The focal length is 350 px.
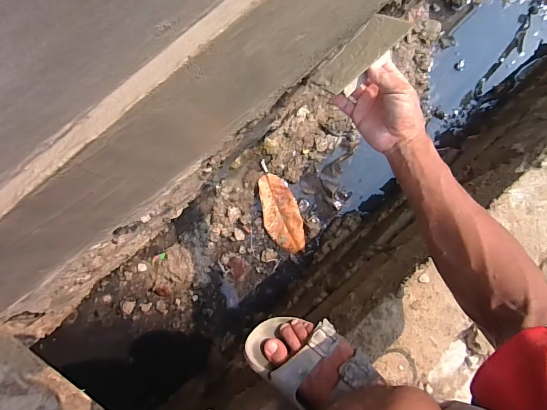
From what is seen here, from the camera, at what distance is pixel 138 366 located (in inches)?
34.00

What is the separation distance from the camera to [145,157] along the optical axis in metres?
0.360

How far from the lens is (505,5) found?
872 millimetres

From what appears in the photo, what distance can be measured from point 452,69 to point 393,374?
742 mm

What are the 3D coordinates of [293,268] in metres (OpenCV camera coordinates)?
(0.052, 0.160, 0.885)

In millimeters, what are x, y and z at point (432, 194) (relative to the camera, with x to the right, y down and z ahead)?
(184, -12, 405)

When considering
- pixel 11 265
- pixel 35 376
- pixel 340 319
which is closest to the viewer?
pixel 11 265

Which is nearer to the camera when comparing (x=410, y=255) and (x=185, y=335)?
(x=410, y=255)

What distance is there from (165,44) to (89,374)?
88.3cm

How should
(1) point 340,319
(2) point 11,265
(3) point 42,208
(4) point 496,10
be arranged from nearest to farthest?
(3) point 42,208 < (2) point 11,265 < (1) point 340,319 < (4) point 496,10

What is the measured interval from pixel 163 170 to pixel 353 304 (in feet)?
1.165

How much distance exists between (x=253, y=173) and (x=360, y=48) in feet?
1.646

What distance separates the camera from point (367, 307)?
1.721 ft

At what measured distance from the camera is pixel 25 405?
0.418 metres

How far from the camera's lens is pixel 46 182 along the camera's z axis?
10.22 inches

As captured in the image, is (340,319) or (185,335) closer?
(340,319)

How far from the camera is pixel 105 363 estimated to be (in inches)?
34.31

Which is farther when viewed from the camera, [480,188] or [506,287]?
[480,188]

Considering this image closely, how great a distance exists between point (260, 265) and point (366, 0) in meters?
0.626

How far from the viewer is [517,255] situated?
1.199ft

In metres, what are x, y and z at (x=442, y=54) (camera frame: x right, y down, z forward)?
(0.428, -0.380, 0.887)

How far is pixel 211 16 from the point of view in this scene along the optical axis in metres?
0.259

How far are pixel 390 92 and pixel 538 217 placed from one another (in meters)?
0.313
